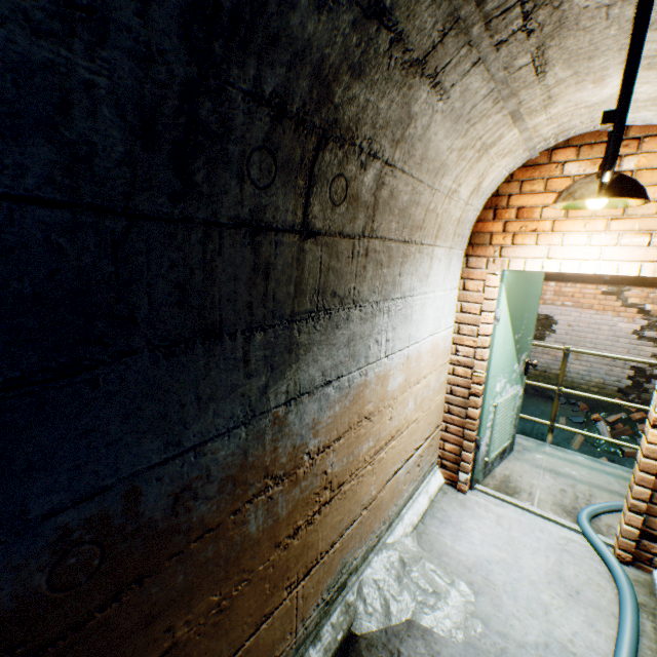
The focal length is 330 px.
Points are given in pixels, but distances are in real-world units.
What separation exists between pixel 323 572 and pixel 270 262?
5.58 feet

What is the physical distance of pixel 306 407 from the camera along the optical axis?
1.42 meters

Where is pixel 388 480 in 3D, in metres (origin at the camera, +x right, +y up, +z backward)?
(0.43, -1.08, -2.33)

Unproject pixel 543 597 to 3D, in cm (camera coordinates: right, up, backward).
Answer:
(144, -180, -220)

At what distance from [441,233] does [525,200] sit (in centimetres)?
82

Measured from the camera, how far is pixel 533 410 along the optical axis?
6.55m

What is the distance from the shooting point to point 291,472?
1412 mm

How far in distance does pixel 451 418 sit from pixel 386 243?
211 cm

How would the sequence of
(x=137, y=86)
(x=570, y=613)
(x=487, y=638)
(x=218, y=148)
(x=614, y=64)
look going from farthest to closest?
(x=570, y=613)
(x=487, y=638)
(x=614, y=64)
(x=218, y=148)
(x=137, y=86)

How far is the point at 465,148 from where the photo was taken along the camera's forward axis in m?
1.82

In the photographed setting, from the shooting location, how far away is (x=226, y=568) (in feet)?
3.93

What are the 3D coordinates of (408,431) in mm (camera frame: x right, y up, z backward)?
(602, -781, -2486)

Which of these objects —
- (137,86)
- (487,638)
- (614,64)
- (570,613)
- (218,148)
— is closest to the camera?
(137,86)

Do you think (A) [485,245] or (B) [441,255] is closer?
(B) [441,255]

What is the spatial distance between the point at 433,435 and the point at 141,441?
272 centimetres

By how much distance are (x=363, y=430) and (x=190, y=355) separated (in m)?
1.24

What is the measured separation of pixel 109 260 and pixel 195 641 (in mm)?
1297

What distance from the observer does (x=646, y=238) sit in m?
2.15

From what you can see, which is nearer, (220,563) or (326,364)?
(220,563)

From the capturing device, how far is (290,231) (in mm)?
1155

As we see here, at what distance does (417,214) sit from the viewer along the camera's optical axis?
1.88 meters

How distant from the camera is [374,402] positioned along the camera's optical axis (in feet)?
6.39

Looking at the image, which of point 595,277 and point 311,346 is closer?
point 311,346
